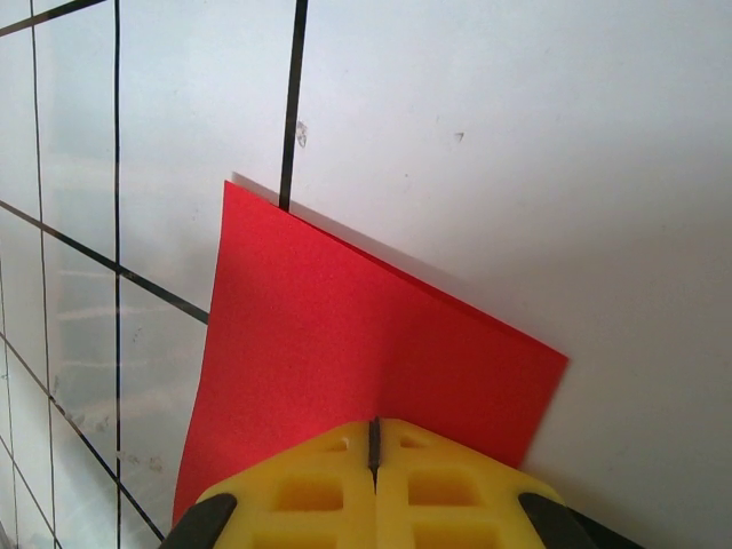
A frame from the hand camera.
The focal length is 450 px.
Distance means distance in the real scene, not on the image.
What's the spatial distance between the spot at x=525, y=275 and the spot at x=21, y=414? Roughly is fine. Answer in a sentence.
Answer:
Taking depth into account, the spot at x=525, y=275 and the spot at x=21, y=414 are 15 inches apart.
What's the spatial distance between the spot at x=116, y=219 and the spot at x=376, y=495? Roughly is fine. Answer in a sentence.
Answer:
Taking depth into account, the spot at x=116, y=219 and the spot at x=376, y=495 are 6 inches apart.
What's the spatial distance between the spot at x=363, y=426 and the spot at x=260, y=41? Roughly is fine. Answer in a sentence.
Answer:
Taking depth into account, the spot at x=363, y=426 and the spot at x=260, y=41 are 4 inches apart.
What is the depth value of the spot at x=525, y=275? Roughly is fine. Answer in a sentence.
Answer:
The spot at x=525, y=275 lies at roughly 3 inches from the camera.
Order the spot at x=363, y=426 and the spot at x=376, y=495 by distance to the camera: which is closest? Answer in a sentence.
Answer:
Out of the spot at x=363, y=426 and the spot at x=376, y=495, closest to the camera is the spot at x=376, y=495.
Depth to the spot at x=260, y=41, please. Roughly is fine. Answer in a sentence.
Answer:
The camera is separated from the spot at x=260, y=41 by 4 inches.
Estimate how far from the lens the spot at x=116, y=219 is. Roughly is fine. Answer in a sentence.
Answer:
The camera is separated from the spot at x=116, y=219 by 7 inches.
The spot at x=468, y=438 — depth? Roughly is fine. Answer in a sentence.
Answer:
In camera coordinates, the spot at x=468, y=438 has a depth of 3 inches.
